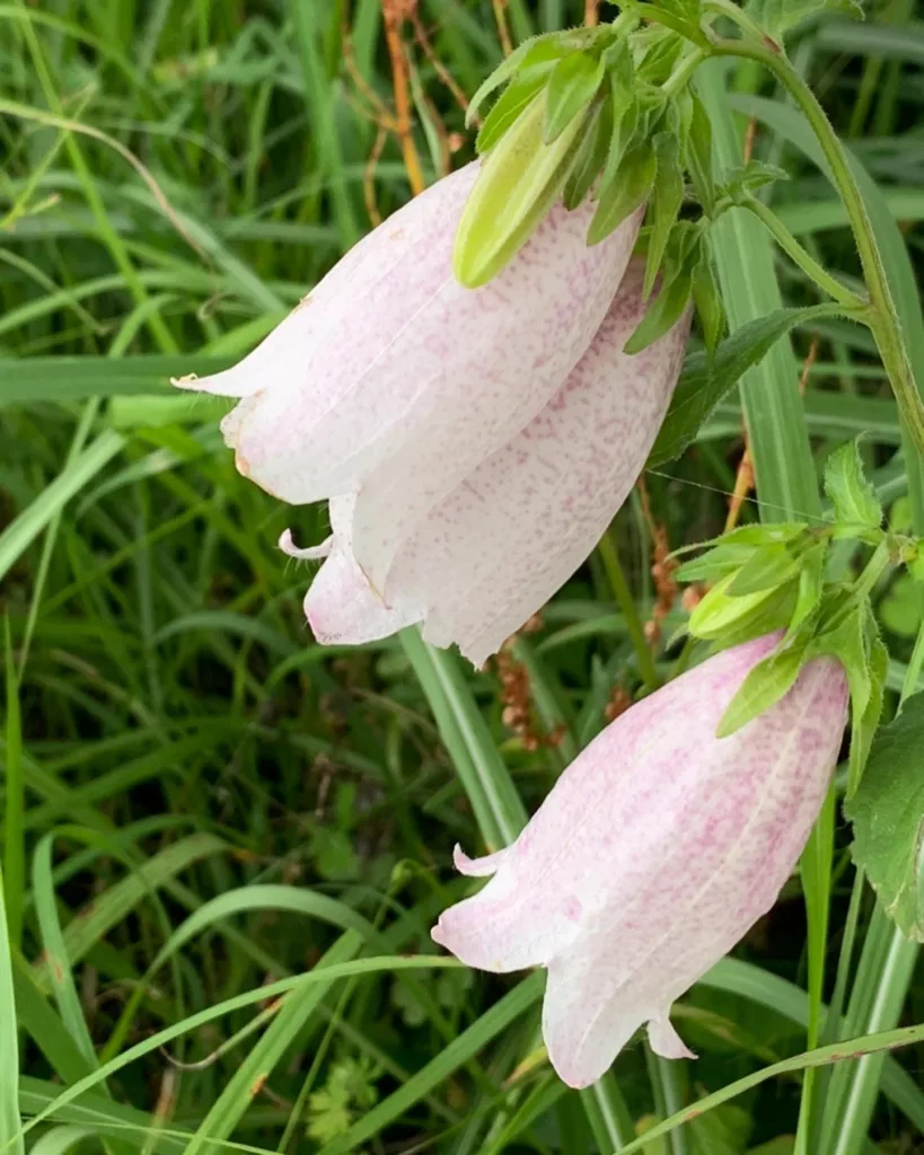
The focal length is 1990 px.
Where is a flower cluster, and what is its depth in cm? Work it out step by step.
Position in the image: (498, 531)
Endpoints: (394, 220), (685, 1051)
Apparent size = √((685 − 394)² + (1051 − 220)²) = 880 px
Physical size ≈ 8.8 cm
Depth = focal length × physical size ÷ apparent size = 1990 × 8.8 ÷ 880 = 19.9 cm
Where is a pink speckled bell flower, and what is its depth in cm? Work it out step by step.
Position in the image: (454, 422)
Endpoints: (305, 609), (638, 213)
Apparent size = √((638 − 305)² + (609 − 213)²) = 517 px
Physical size ≈ 4.9 cm
Depth = focal length × physical size ÷ apparent size = 1990 × 4.9 ÷ 517 = 18.9 cm
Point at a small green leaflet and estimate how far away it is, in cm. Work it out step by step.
Position in the image: (722, 375)
Endpoints: (648, 458), (830, 302)
Apparent size = √((830 − 648)² + (458 − 302)²) = 240 px
Physical size ≈ 2.5 cm
Depth = focal length × physical size ÷ apparent size = 1990 × 2.5 ÷ 240 = 20.7 cm
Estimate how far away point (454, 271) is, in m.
0.19
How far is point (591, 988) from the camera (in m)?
0.20
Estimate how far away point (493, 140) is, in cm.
18.6
